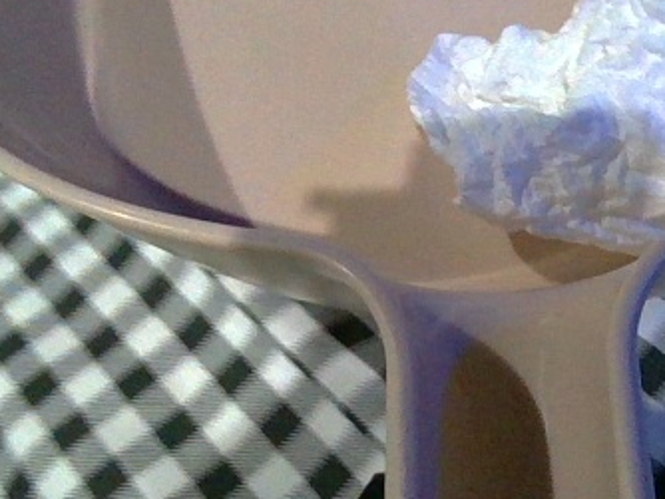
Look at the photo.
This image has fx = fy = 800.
distance from camera to pixel column 634, row 181? -> 14.2 centimetres
How far from the camera would you say pixel column 82, row 354 is? -> 22.5 centimetres
Estimate the distance between the camera and pixel column 190, row 235. -> 10.2 centimetres
Of the two, pixel column 82, row 338 and pixel column 433, row 454, which is closest to the camera? -> Pixel column 433, row 454
What's the distance from my viewpoint to pixel column 54, row 269? -> 24.6 centimetres
What depth does the camera see pixel column 16, row 311 at? -> 24.2 centimetres
How long would a straight line from pixel column 433, row 454 to pixel column 54, row 269 be? -> 18.5 centimetres
